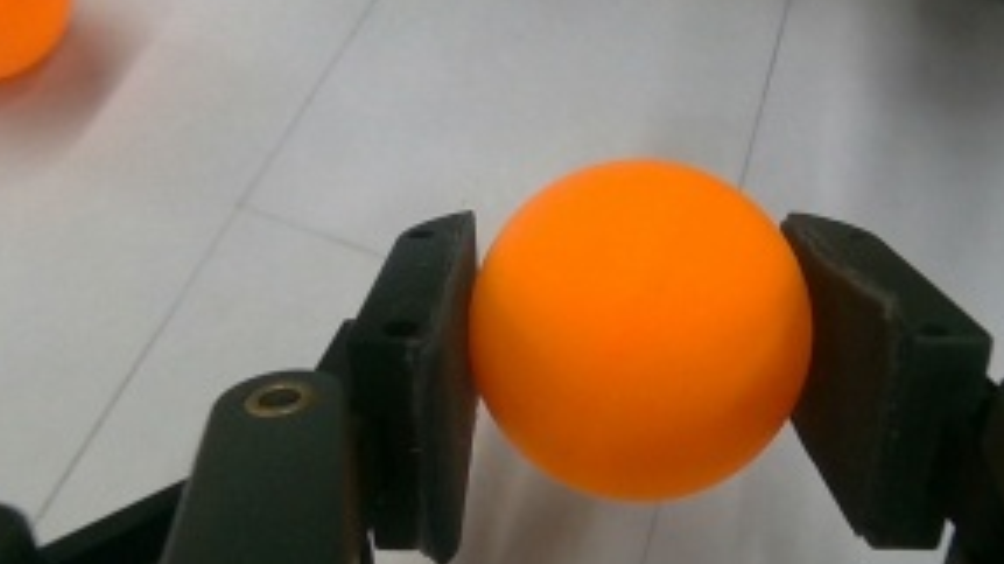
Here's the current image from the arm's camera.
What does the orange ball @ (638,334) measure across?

3.6 cm

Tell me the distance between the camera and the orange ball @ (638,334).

7.0 cm

